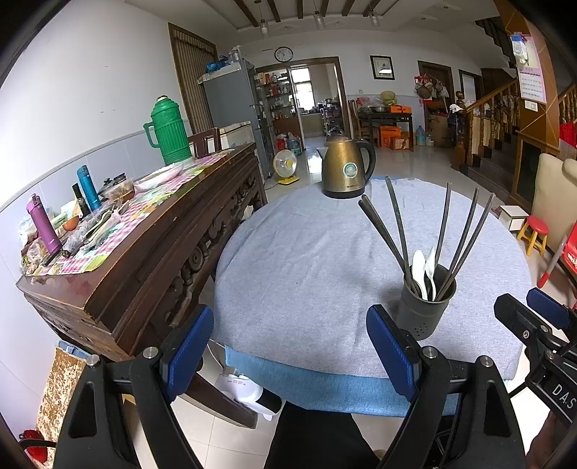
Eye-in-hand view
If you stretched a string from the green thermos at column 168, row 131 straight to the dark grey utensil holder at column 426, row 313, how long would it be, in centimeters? 97.5 centimeters
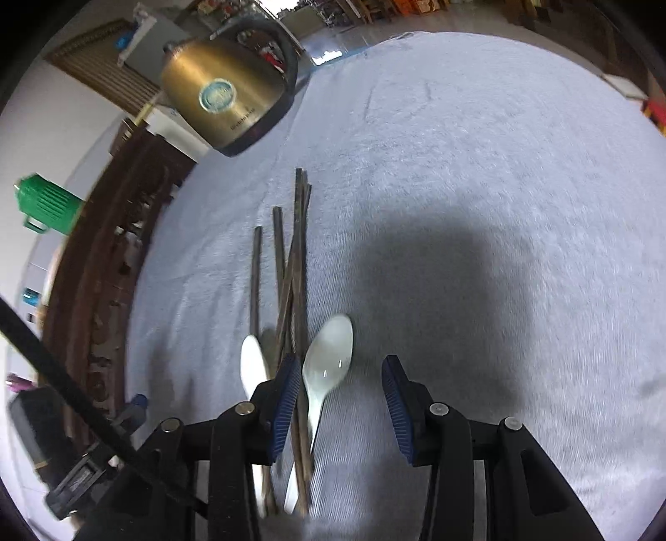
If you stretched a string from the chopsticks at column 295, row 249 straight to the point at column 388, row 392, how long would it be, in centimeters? 12.2 centimeters
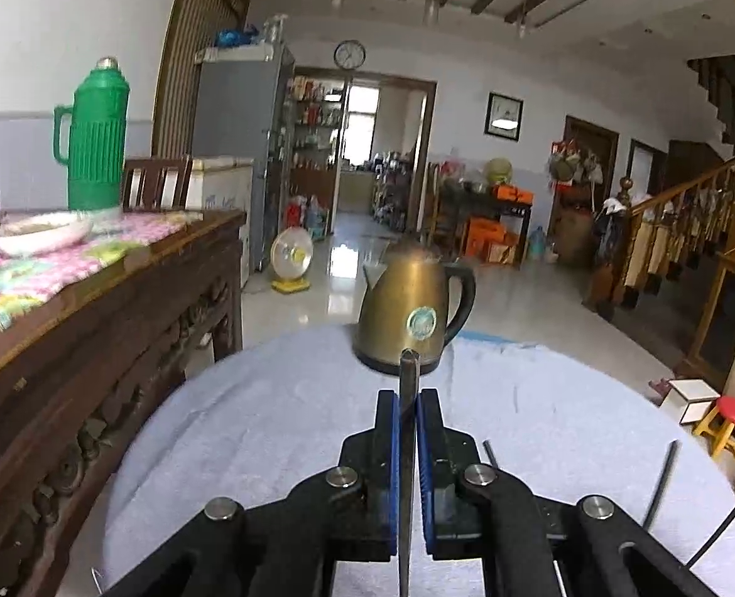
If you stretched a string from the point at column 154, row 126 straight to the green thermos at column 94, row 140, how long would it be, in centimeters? 185.2 centimeters
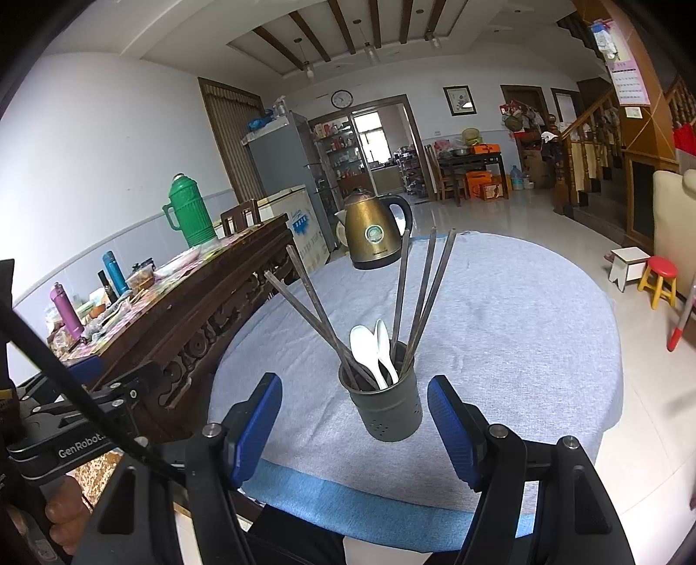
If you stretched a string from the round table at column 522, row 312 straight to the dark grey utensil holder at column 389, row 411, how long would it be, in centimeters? 31.8 centimeters
